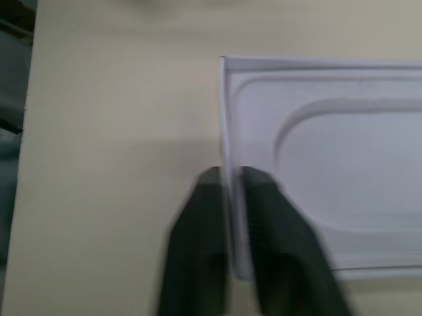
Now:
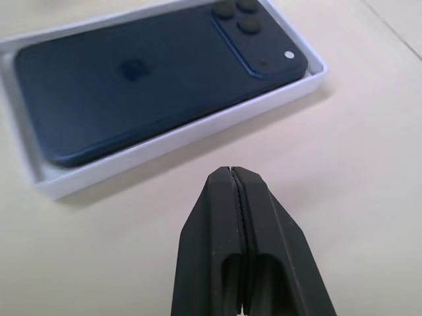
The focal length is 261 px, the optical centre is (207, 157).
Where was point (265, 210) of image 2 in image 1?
on the gripper
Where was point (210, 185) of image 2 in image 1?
on the gripper
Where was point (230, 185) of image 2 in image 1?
on the gripper
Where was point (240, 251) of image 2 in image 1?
on the gripper
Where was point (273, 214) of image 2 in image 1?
on the gripper
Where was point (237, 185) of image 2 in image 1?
on the gripper
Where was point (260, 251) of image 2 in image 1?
on the gripper
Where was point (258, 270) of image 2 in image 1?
on the gripper
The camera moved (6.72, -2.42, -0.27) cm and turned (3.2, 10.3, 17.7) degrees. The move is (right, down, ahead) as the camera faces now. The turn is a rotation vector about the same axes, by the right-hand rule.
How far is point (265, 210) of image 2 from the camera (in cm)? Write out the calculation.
In image 1: it moves with the camera, so can't triangulate
Estimated depth ≈ 6.7 cm
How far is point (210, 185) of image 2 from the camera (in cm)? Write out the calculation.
In image 1: it moves with the camera, so can't triangulate
Estimated depth ≈ 7.7 cm
